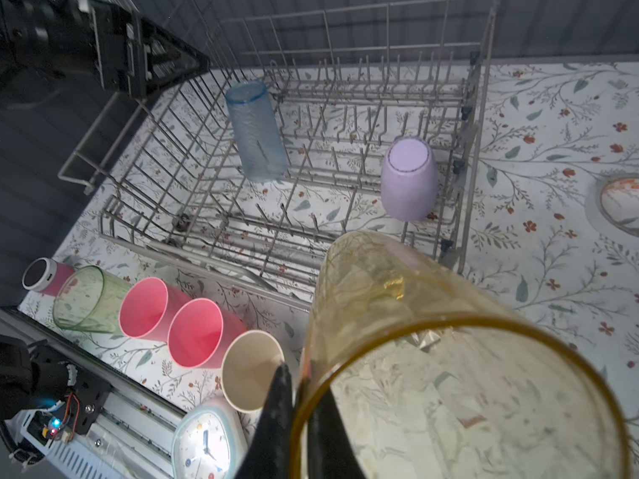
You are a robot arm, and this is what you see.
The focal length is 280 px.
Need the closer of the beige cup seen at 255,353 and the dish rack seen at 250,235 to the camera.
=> The beige cup, by the look of it.
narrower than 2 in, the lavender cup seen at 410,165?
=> Nope
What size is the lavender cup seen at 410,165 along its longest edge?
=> Around 11.1 cm, longest side.
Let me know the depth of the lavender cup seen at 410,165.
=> Maybe 32.9 cm.
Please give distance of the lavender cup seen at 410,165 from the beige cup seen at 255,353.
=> About 29.4 cm, straight-line.
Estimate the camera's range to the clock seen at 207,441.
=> Looks like 36.9 cm.
